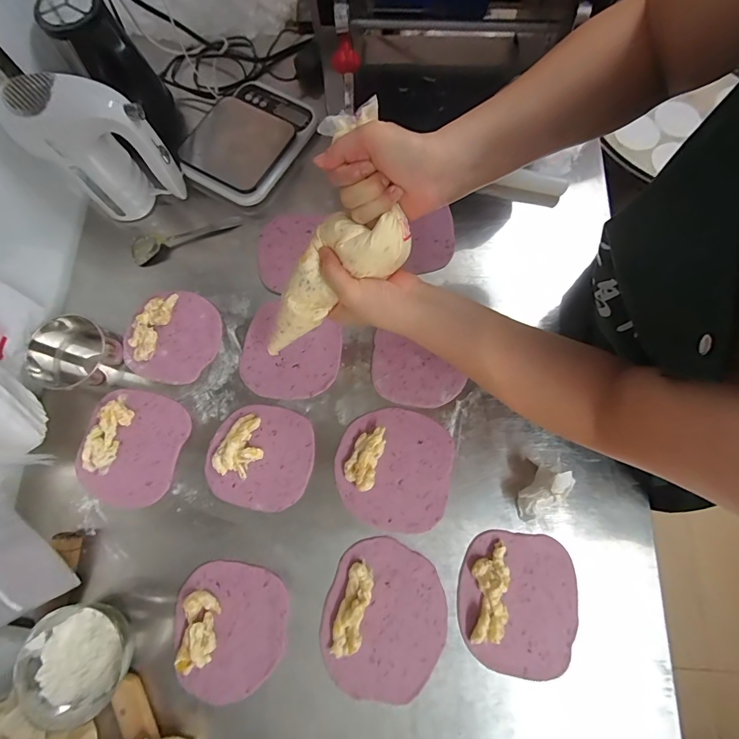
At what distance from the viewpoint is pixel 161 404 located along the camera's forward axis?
1.663 ft

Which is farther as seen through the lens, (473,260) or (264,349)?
(473,260)

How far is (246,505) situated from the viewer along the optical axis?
1.552ft

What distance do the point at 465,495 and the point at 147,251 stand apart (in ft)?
1.839

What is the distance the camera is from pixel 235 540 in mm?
469

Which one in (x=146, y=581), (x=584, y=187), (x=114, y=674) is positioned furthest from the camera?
(x=584, y=187)

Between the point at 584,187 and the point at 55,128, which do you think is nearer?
the point at 55,128

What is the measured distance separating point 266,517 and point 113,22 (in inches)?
25.90

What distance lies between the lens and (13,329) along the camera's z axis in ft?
1.517

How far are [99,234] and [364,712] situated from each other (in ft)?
2.814

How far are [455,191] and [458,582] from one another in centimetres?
43.3

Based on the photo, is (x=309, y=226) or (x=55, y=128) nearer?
(x=55, y=128)

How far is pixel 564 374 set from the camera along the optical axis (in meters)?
0.323

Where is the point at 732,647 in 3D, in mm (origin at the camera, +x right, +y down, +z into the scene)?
(1156, 885, 1204)

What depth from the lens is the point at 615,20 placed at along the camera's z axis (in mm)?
292

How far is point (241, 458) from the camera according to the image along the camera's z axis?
1.557 feet

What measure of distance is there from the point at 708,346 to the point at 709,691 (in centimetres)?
158.4

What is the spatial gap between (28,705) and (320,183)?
0.738 meters

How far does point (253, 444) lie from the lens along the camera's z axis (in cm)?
49.1

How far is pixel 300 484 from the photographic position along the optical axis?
1.569ft

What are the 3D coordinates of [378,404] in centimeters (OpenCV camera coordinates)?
(1.2, 4.7, 51.0)

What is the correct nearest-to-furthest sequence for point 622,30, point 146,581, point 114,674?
point 622,30
point 114,674
point 146,581

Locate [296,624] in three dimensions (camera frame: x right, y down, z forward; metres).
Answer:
(-0.085, 0.297, 0.442)
